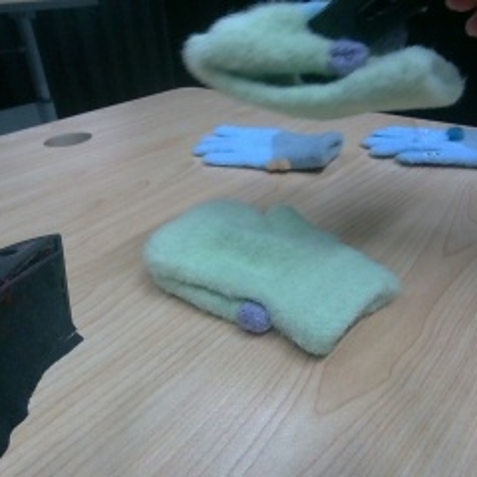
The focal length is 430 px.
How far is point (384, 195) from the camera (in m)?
0.30
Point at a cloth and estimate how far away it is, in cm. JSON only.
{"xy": [243, 261], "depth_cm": 20.5}
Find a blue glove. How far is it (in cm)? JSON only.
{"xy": [271, 150], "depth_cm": 36.5}
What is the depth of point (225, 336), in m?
0.19
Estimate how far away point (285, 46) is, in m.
0.18
